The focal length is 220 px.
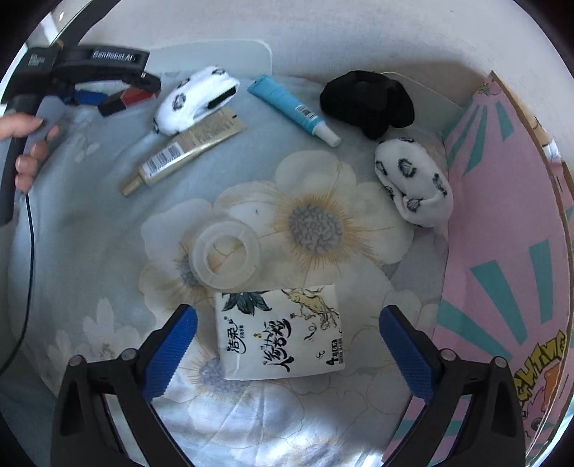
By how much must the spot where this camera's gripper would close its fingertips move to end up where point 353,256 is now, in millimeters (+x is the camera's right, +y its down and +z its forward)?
(42, -27, 8)

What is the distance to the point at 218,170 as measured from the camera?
146 mm

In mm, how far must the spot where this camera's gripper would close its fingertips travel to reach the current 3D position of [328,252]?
40

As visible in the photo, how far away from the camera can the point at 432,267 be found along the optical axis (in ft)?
0.474

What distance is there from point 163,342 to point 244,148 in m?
0.139

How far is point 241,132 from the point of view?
158 millimetres

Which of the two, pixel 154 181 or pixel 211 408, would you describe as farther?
pixel 154 181

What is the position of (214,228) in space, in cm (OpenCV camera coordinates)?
(-4.5, -0.8, 13.2)

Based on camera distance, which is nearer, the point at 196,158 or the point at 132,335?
the point at 132,335

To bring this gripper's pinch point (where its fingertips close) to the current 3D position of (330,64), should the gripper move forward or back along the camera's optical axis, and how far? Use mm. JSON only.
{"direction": "forward", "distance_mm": 37}

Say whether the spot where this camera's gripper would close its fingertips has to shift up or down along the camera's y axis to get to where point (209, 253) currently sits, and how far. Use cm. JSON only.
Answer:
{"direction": "up", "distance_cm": 2.9}

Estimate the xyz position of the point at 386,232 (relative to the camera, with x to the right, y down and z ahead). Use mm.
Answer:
(71, -6, 145)

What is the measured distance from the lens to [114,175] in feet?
0.450

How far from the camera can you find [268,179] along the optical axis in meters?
0.147

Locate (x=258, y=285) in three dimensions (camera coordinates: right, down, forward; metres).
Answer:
(-0.016, 0.025, 0.125)

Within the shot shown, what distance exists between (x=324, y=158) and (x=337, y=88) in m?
0.062

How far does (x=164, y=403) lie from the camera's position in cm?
9.4

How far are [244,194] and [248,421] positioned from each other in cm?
14.5

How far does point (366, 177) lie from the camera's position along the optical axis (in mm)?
157

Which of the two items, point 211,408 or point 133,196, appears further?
point 133,196

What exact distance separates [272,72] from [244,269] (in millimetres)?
188

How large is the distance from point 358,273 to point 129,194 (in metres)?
0.173

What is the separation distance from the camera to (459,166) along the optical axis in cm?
15.4

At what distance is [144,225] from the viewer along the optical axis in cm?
12.7

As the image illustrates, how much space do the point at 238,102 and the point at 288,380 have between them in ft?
0.713
